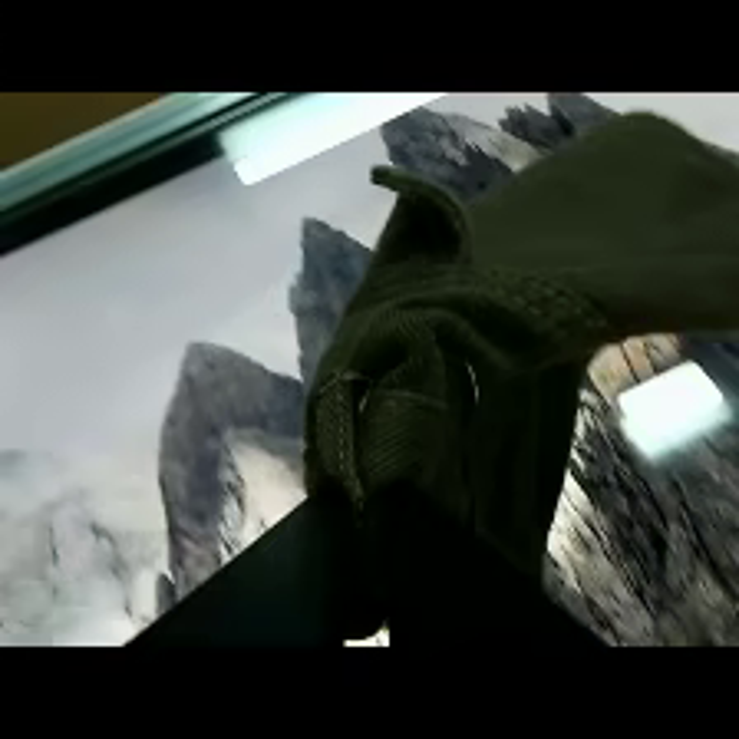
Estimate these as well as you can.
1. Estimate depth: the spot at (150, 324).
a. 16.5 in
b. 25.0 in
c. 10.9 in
b
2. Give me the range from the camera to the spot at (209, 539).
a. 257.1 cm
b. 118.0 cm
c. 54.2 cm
c
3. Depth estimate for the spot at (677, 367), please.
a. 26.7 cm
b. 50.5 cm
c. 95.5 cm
b
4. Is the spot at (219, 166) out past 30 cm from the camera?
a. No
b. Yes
b
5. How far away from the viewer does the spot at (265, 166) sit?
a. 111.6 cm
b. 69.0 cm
b
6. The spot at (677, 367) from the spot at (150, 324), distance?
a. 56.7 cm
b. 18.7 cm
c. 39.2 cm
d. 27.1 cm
c
